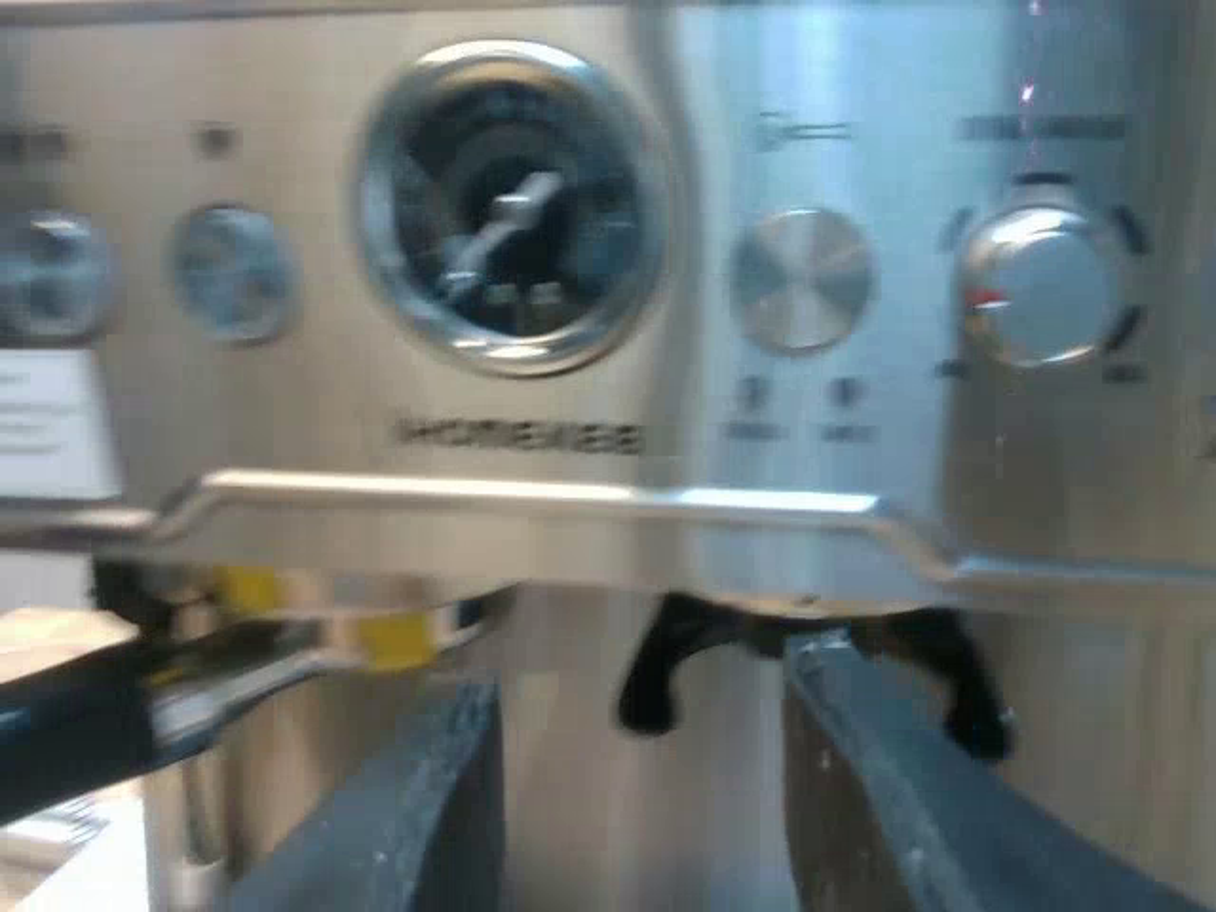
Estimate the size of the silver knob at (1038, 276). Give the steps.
True size ≈ 2.1 cm
Opposite edges: (1036, 204), (1042, 363)
Size in pixels = √((1042 - 1036)² + (363 - 204)²) = 159 px
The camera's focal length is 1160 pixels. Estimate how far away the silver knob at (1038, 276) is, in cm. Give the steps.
Depth = focal length × true size / size in pixels = 1160 × 2.1 / 159 = 15.3 cm
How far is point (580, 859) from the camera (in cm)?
32.6
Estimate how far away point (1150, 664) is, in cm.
27.7
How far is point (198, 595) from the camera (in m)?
0.220
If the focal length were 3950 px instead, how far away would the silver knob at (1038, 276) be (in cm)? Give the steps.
Depth = focal length × true size / size in pixels = 3950 × 2.1 / 159 = 52.2 cm
